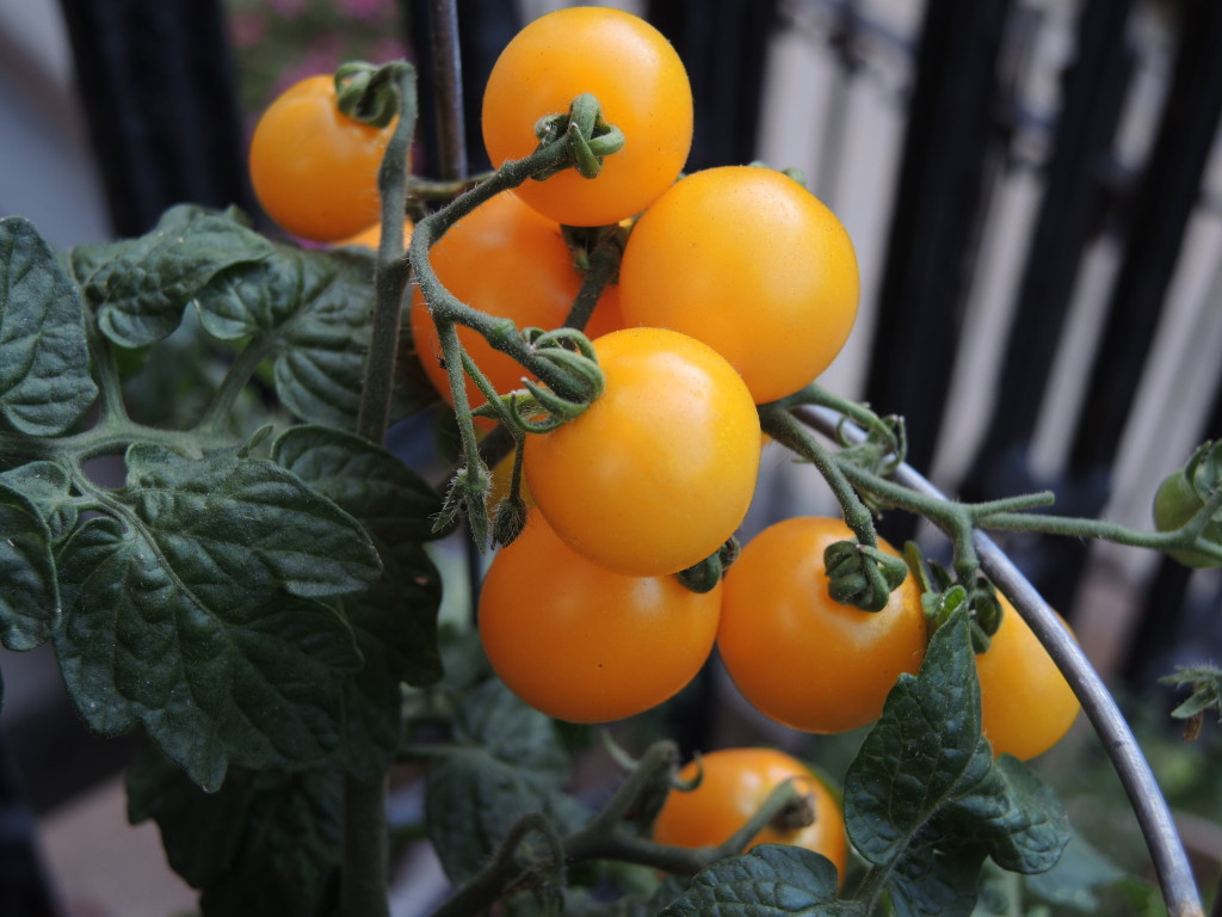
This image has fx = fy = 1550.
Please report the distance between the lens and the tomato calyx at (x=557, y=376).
17cm.
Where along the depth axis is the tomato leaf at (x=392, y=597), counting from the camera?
21cm.
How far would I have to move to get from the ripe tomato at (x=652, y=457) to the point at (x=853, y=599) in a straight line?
4cm.
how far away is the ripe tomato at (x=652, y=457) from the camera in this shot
17cm.
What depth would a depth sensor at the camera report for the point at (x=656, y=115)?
19cm.
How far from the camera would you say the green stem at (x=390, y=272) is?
19cm.
